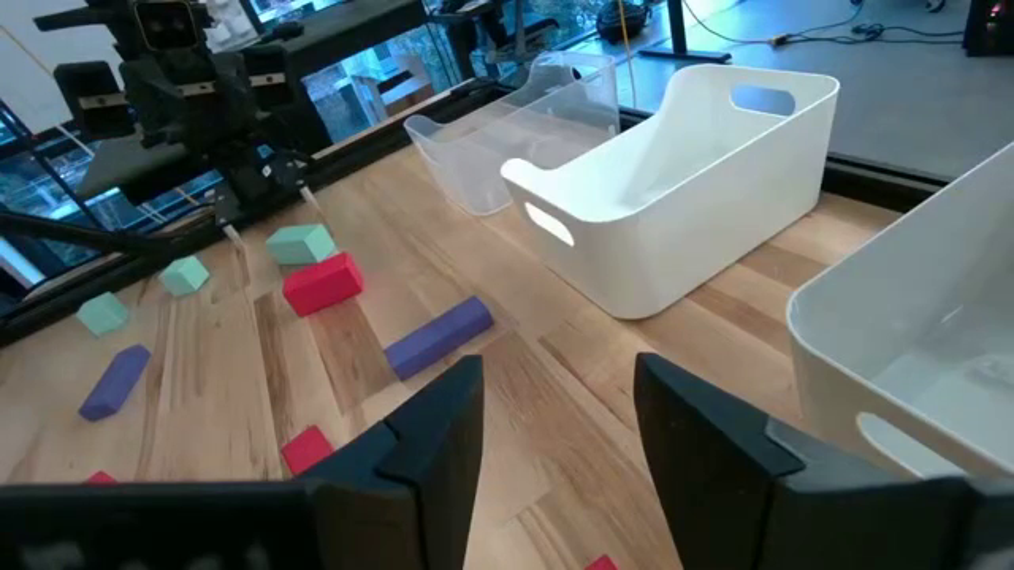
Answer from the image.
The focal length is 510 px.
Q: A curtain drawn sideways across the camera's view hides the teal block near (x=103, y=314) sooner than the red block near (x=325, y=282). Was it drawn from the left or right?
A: left
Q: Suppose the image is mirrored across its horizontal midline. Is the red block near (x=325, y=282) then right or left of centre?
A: left
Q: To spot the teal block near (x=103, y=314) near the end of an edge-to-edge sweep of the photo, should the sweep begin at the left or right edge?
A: right
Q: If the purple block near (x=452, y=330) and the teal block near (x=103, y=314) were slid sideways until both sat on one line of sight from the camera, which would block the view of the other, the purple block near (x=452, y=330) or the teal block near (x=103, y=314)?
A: the purple block
